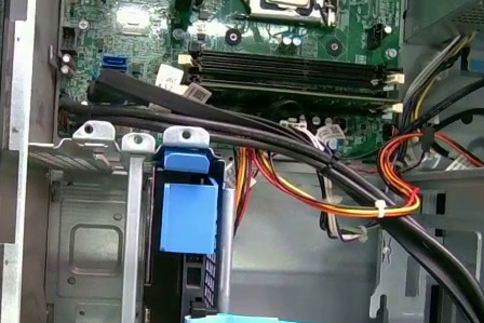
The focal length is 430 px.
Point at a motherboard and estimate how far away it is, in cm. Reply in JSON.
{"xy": [283, 27], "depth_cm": 30.5}
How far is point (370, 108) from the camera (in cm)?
29.8
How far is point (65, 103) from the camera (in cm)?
27.0
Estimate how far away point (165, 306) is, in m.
0.164
